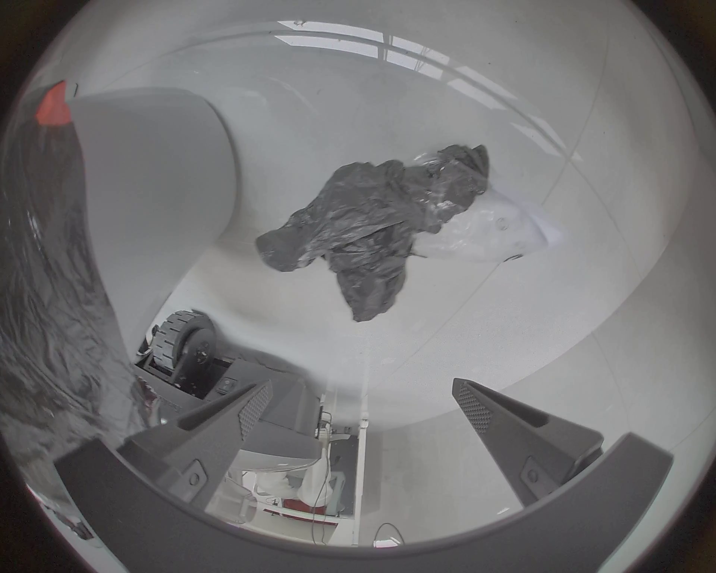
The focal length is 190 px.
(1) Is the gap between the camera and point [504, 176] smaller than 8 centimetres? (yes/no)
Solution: no
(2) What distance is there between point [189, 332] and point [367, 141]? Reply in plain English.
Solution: A string stretched from point [189, 332] to point [367, 141] would measure 403 millimetres.
